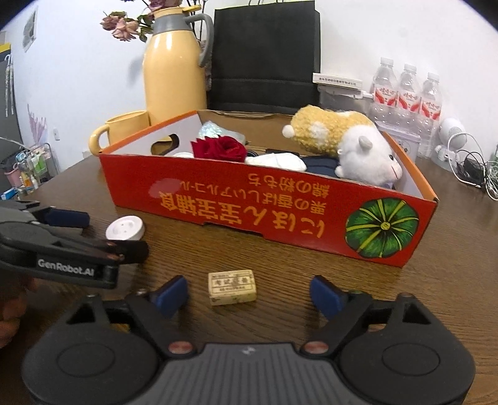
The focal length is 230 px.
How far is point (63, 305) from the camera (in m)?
0.136
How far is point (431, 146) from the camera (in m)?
0.423
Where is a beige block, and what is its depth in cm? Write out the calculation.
Pixel: (232, 287)
Endpoints: (208, 290), (255, 285)
Size in the image = sqrt((255 - 208)^2 + (290 - 285)^2) = 47 px
True size ≈ 3.1 cm
Depth = focal length * true size / size in the image = 230 * 3.1 / 47 = 15.2 cm
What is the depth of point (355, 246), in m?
0.172
